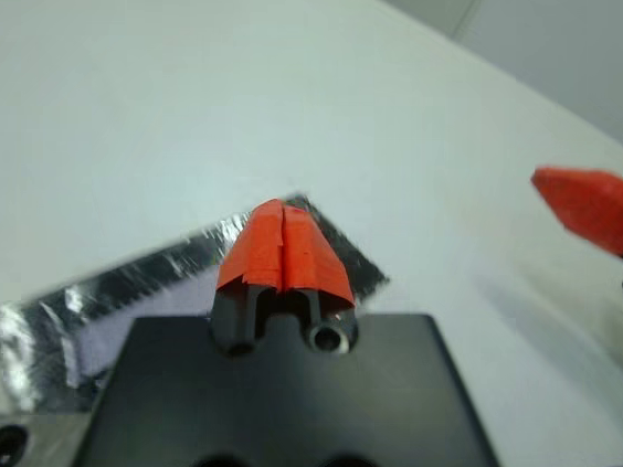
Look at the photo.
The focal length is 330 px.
> Seen from the camera, which is farther off, the spot at pixel 45,127 or the spot at pixel 125,95? Reply in plain English.
In terms of distance to the camera, between the spot at pixel 45,127 and the spot at pixel 125,95 the larger belongs to the spot at pixel 125,95.
> How far from the camera would you say the spot at pixel 37,223 is, in cm? Reply in plain English.
In camera coordinates, the spot at pixel 37,223 has a depth of 12.9 cm.
> Straight-line distance, the spot at pixel 125,95 to the spot at pixel 86,89, in cm? Reply in plain English.
The straight-line distance between the spot at pixel 125,95 and the spot at pixel 86,89 is 2.3 cm.
> Please report the distance between the lens and the spot at pixel 2,114. Give it in cm. Reply in plain English.
From where the picture was taken, the spot at pixel 2,114 is about 16.3 cm away.
> How much is the distance from the spot at pixel 2,114 to the spot at pixel 333,382, in cm? Reply in plain English.
The real-world distance between the spot at pixel 2,114 and the spot at pixel 333,382 is approximately 22.1 cm.
> Where along the depth axis is the spot at pixel 86,89, counting from the camera, in cm? Reply in plain English.
The depth of the spot at pixel 86,89 is 20.2 cm.
